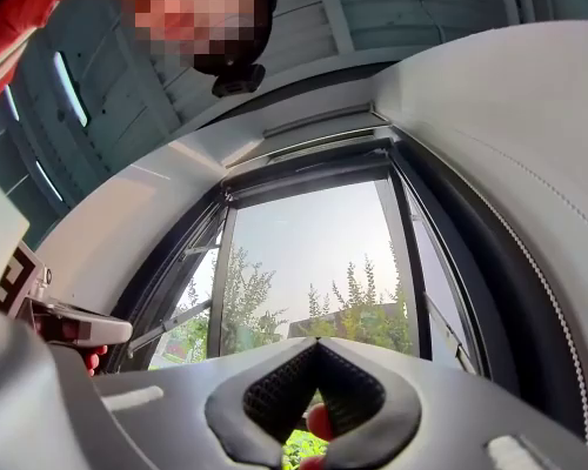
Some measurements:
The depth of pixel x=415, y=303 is 35.3 centimetres.
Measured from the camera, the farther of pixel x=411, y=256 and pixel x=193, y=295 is pixel x=193, y=295.
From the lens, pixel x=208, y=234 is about 67.5 centimetres away.
